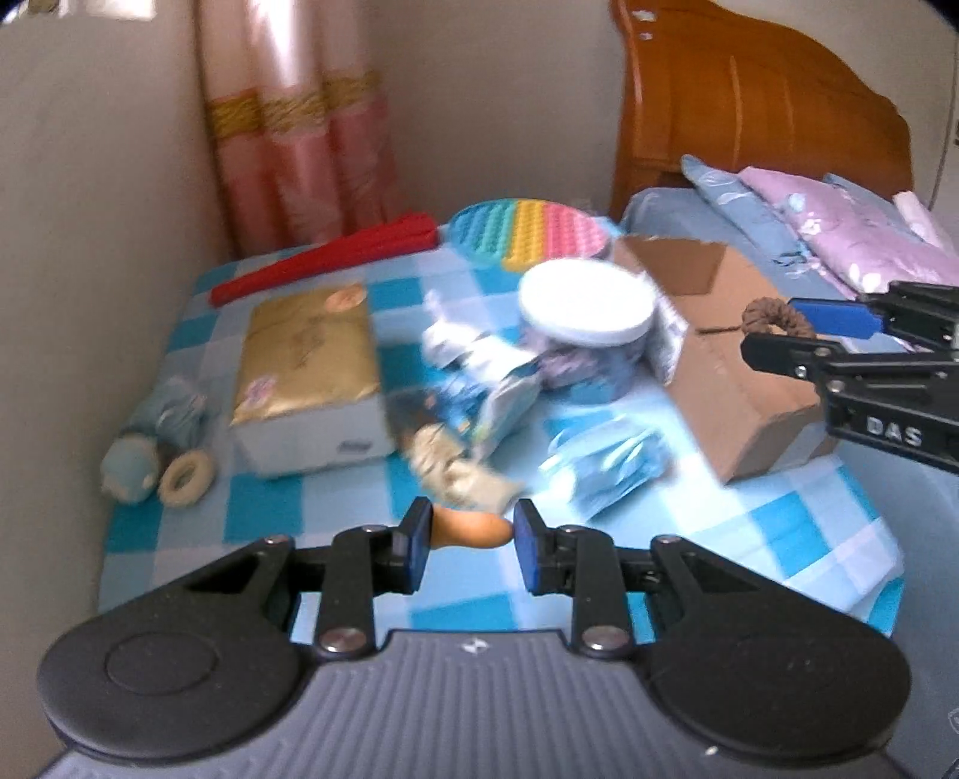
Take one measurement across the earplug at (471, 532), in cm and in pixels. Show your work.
True span ≈ 1.3 cm
Endpoints: (470, 547), (473, 511)
Span in the image = √((473 − 470)² + (547 − 511)²) = 36 px
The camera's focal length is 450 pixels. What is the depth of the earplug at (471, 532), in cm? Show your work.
Depth = focal length × true span ÷ span in the image = 450 × 1.3 ÷ 36 = 16.2 cm
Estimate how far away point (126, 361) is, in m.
0.313
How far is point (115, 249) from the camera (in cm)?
29.3
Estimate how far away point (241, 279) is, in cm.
45.8
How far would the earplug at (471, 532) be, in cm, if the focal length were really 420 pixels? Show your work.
Depth = focal length × true span ÷ span in the image = 420 × 1.3 ÷ 36 = 15.2 cm
